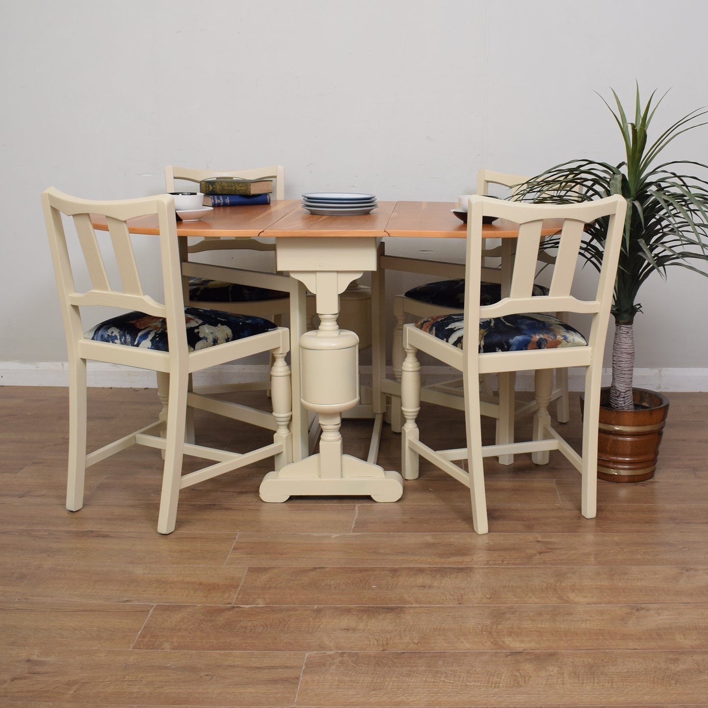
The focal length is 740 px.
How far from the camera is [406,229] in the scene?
2021 mm

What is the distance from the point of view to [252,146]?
3227 millimetres

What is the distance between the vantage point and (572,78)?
308cm

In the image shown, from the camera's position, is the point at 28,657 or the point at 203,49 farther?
the point at 203,49

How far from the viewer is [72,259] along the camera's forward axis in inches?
137

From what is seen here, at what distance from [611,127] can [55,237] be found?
90.2 inches

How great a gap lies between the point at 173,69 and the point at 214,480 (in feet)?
5.96

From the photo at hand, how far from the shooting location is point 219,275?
2496 mm

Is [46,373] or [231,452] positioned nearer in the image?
[231,452]

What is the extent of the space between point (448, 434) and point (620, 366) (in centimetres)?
73

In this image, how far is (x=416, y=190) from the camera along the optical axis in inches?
127

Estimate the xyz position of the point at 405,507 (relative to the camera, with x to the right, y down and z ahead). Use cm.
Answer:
(16, 46, 224)

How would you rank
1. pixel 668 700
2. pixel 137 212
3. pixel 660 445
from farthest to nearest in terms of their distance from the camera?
pixel 660 445, pixel 137 212, pixel 668 700

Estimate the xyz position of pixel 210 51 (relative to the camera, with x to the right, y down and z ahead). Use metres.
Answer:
(-0.61, -1.28, 3.15)

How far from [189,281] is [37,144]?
3.71 ft

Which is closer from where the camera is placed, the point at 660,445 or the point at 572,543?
the point at 572,543

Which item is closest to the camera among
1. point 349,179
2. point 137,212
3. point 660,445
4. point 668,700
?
point 668,700

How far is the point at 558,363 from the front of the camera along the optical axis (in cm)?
206

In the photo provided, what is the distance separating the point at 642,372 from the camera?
133 inches

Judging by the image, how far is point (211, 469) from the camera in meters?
2.16

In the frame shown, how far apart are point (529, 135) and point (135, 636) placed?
97.8 inches

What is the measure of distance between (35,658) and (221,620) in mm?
393

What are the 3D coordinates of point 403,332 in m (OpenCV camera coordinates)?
(0.16, -0.07, 2.30)
